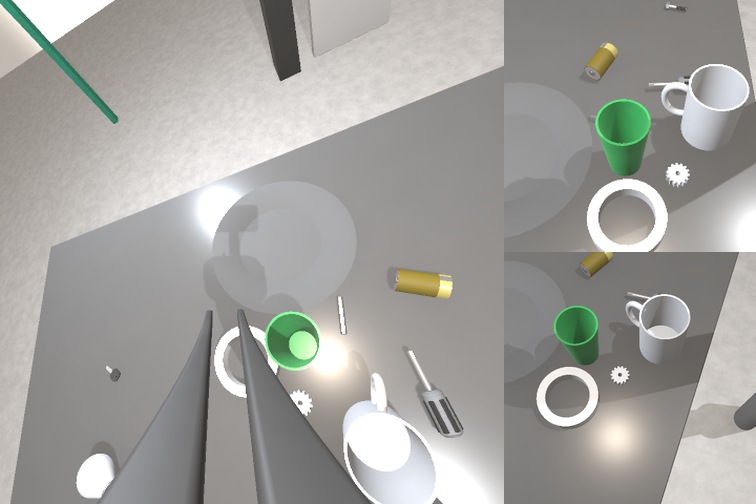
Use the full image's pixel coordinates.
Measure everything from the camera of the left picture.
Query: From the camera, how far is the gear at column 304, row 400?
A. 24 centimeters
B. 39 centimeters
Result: B. 39 centimeters
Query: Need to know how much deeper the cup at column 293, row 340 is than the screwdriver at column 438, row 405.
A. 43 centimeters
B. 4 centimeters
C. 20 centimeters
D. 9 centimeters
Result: D. 9 centimeters
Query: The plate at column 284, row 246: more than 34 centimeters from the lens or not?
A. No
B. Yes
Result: B. Yes
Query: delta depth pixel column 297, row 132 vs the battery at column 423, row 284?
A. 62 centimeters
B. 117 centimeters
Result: B. 117 centimeters
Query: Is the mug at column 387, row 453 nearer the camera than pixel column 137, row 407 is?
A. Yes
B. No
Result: A. Yes
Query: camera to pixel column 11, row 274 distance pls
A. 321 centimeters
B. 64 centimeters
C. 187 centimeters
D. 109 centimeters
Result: C. 187 centimeters
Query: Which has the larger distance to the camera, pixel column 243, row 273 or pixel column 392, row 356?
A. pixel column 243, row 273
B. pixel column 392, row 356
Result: A. pixel column 243, row 273
